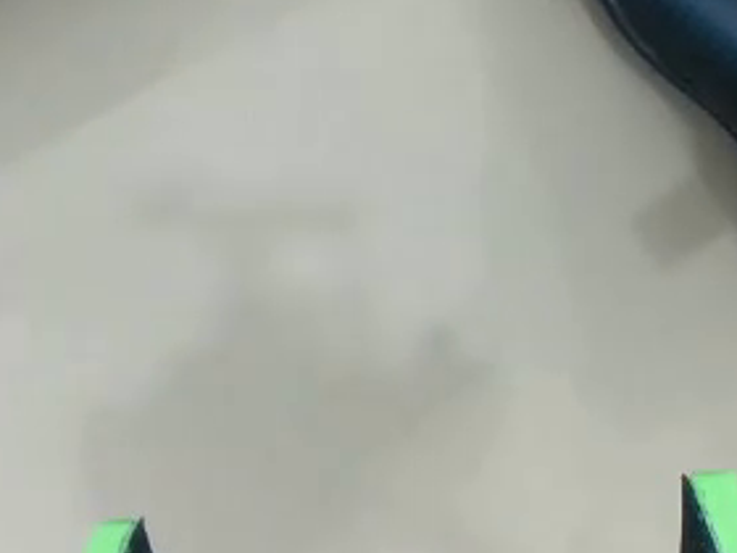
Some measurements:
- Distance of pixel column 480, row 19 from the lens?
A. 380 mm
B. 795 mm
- A
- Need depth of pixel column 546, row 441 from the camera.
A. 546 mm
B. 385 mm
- B
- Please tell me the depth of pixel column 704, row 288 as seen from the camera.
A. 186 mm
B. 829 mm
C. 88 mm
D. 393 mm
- D
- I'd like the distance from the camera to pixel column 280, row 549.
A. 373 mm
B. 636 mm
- A
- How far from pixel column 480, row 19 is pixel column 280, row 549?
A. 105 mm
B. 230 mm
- B
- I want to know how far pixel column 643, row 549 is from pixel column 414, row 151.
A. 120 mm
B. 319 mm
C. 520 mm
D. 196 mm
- D
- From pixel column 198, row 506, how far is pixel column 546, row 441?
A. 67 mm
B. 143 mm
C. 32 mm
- B
